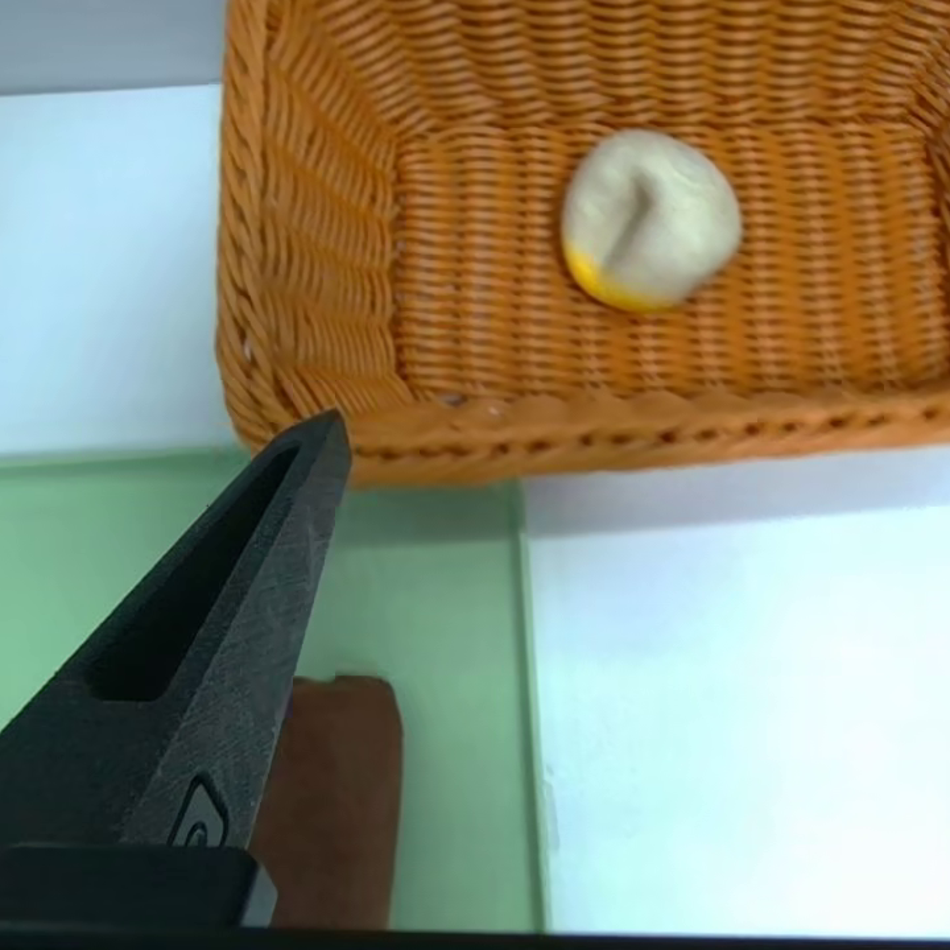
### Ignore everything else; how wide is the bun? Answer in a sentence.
The bun measures 6.5 cm across.

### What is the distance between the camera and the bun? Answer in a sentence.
From where the picture was taken, the bun is about 30.7 cm away.

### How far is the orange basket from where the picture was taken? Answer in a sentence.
From the lens, the orange basket is about 28.8 cm away.

